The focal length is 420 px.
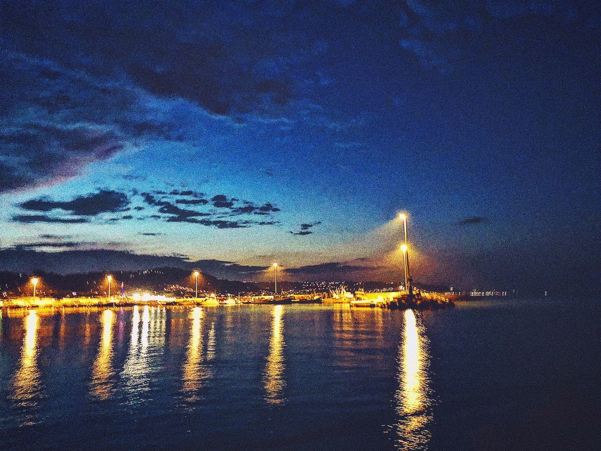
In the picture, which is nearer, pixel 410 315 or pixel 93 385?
pixel 93 385

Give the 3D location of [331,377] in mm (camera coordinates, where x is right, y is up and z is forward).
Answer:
(1511, -7373, 20094)

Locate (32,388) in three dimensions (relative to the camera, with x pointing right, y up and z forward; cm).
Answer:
(-1206, -731, 1866)

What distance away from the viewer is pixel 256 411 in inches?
581

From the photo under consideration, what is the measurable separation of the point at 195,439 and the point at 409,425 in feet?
21.5

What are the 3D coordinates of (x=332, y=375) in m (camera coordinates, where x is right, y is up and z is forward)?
(1.61, -7.47, 20.75)

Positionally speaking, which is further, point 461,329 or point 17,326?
point 17,326

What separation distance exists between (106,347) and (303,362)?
17.5m

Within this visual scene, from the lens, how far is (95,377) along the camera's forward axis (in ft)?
67.8

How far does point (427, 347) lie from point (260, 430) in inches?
848

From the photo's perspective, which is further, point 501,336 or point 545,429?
point 501,336

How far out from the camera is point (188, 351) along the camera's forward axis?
29.5 metres

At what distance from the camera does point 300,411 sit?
14727 mm

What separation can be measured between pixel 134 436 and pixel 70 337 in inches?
1326

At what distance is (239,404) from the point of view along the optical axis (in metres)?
15.6

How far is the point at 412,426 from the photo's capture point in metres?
12.9

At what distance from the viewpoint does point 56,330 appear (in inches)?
1971

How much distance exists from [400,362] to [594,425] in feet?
38.7

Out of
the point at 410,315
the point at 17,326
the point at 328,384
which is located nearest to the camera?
the point at 328,384

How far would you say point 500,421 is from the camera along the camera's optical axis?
13469 millimetres

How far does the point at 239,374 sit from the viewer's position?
2088 centimetres

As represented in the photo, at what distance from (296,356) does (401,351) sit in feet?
25.2

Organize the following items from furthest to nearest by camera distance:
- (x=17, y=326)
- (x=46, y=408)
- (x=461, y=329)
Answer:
(x=17, y=326) → (x=461, y=329) → (x=46, y=408)
